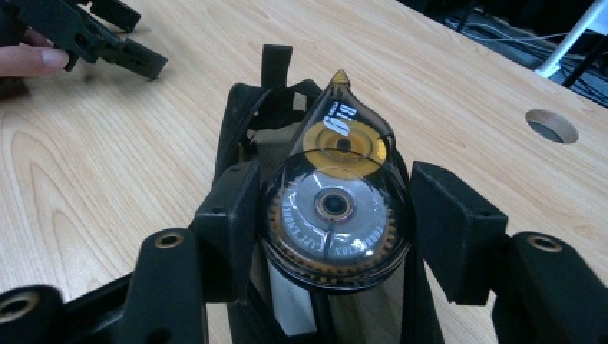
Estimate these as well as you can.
camera to the spot at pixel column 165, row 192 distance pls
Use cm.
21.8cm
Tell me how far into the scene the spot at pixel column 367, row 271 sits, measured from the camera. Use cm.
8.6cm
need distance the spot at pixel column 496, row 220 to the spot at pixel column 564, row 116
Use cm.
34.6cm
I want to know how far the spot at pixel column 132, row 128 is from the camera. Use cm.
25.2cm
Which is the closer of the two, the spot at pixel column 538, row 214 or the spot at pixel column 496, row 220?
the spot at pixel column 496, row 220
